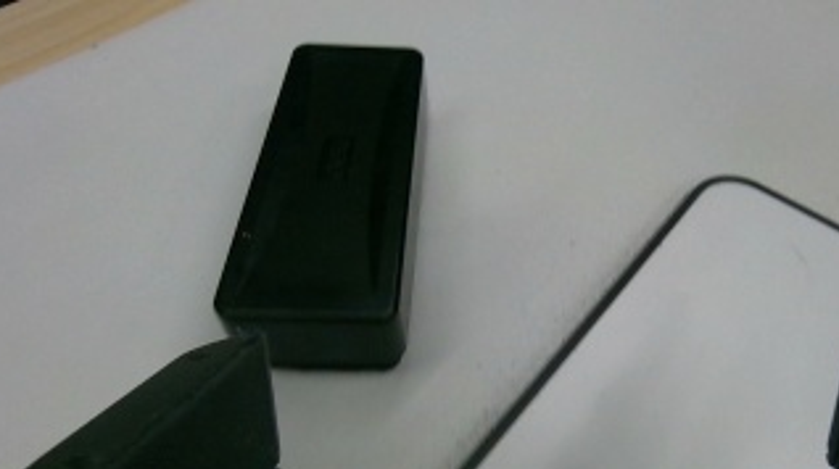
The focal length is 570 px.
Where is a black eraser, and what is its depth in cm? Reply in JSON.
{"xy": [325, 201], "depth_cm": 17.2}
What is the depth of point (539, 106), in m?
0.25
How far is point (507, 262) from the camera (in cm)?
20.1
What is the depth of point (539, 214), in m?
0.21
